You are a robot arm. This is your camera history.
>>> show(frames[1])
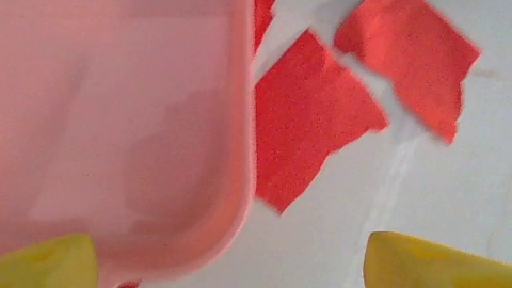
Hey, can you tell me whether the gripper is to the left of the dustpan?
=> No.
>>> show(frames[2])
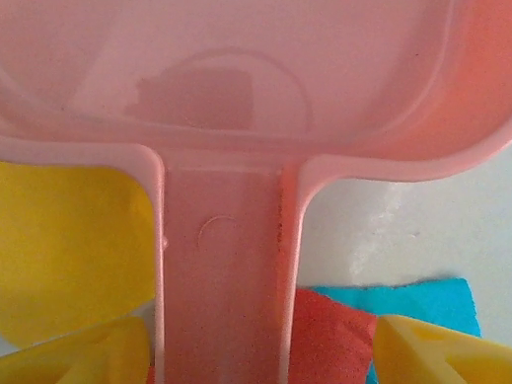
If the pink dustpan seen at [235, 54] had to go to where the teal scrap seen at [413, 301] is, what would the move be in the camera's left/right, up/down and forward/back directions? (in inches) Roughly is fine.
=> Right by 2 inches, down by 3 inches, forward by 1 inch.
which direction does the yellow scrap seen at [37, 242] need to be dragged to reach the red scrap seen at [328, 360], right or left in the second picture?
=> Right.
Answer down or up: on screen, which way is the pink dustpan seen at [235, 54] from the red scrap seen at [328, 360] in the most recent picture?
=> Up.
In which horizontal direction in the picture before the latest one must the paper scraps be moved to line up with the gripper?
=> Left.
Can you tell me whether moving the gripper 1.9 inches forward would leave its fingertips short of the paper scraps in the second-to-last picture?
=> Yes.
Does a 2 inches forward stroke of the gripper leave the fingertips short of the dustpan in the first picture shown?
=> Yes.
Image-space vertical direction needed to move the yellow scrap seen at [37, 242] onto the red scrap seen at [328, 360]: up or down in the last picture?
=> Down.
